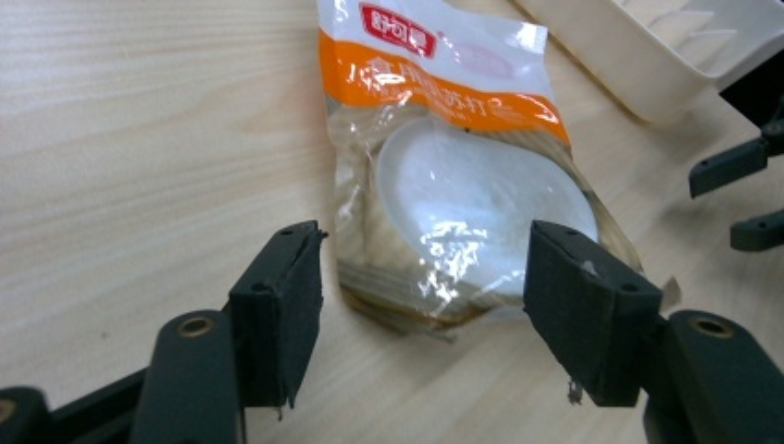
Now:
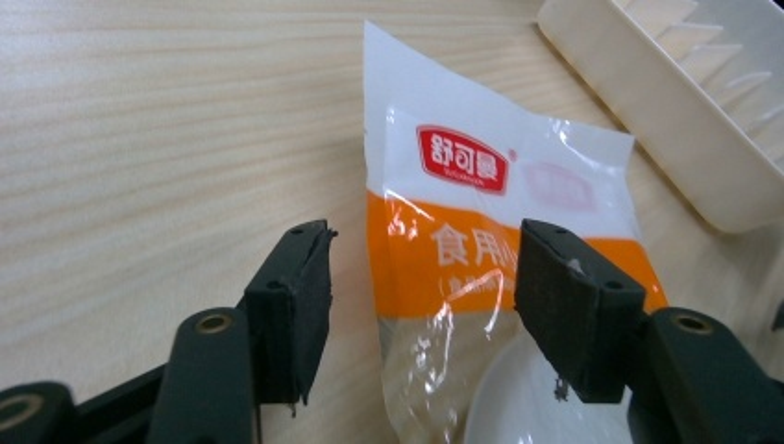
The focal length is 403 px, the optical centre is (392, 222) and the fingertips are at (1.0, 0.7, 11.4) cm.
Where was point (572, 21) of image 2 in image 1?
out of view
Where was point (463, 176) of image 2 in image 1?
[397, 41]
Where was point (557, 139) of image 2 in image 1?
[481, 30]
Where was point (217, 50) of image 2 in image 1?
out of view
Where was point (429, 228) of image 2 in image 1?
[366, 58]
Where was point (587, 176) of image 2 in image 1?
[508, 58]
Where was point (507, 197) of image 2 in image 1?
[435, 60]
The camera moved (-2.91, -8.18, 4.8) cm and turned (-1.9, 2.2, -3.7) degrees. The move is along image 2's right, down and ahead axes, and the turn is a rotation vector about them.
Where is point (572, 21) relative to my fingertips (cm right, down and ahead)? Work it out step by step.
In image 1: out of view, so can't triangulate
Depth by eye ≈ 29.1 cm
Right of the camera ≈ 13.1 cm
Down from the camera ≈ -14.7 cm
From the fingertips = (right, down, depth) - fingertips = (13.1, -14.7, 29.1) - (1.0, 0.7, 11.4) = (12.1, -15.4, 17.7) cm
Would the fingertips close on that exact spot? no
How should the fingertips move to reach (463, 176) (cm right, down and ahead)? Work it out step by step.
In image 1: (397, 41)
Lens distortion: small
With the camera's turn undone = (397, 41) rotated by (1.9, -2.2, 3.7) degrees = (394, 25)
Parallax in y = 25 - 176 = -151 px
Pixels from centre = 25 - 222 = -197 px
Depth = (focal length · move down - pixels from centre · move ahead) / parallax = (403 · (-8.18) - (-197) · 4.8) / (-151) = (-3296.54 - (-945.6)) / (-151) = -2350.94 / (-151) = 15.6 cm
Right of the camera = (x - centre x) · depth / focal length = (463 - 392) · 15.6 / 403 = 2.7 cm
Down from the camera = (y - centre y) · depth / focal length = (176 - 222) · 15.6 / 403 = -1.8 cm
From the fingertips = (right, down, depth) - fingertips = (2.7, -1.8, 15.6) - (1.0, 0.7, 11.4) = (1.7, -2.5, 4.2) cm
Would the fingertips close on that exact spot? no
